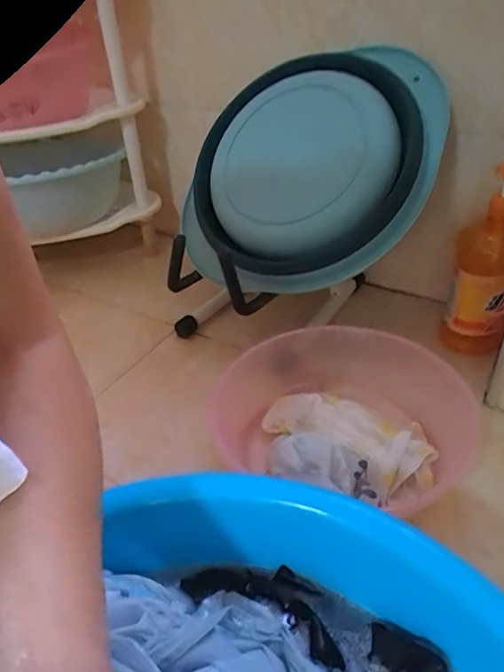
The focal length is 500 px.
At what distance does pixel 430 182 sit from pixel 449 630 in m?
0.500

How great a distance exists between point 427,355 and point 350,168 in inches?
10.04

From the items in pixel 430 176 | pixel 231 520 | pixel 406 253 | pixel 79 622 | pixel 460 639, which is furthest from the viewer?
pixel 406 253

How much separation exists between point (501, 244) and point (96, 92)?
30.76 inches

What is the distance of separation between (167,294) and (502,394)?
686 millimetres

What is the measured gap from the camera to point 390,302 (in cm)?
94.1

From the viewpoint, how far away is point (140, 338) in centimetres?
87.1

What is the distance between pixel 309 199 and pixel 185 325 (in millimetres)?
305

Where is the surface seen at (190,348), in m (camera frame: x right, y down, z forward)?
(-0.103, 0.022, 0.837)

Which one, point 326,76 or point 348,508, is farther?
point 326,76

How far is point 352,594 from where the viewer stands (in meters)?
0.391

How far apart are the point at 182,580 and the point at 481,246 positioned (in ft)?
1.907

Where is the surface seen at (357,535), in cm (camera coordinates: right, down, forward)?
(7.9, 15.0, 37.4)

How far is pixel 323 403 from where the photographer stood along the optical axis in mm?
654

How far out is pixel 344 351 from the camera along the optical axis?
0.680 meters

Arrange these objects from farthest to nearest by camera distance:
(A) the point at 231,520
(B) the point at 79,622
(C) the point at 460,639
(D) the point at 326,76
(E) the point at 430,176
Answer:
(D) the point at 326,76, (E) the point at 430,176, (A) the point at 231,520, (C) the point at 460,639, (B) the point at 79,622

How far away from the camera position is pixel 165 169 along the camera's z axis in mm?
1059

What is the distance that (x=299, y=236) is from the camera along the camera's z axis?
689 mm

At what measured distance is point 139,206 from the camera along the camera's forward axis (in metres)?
1.012

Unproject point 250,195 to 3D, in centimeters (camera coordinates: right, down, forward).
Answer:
(-0.2, -20.4, 72.6)

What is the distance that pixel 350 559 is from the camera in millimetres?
382

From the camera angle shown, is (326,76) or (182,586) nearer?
(182,586)

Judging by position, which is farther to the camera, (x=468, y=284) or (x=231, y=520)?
(x=468, y=284)
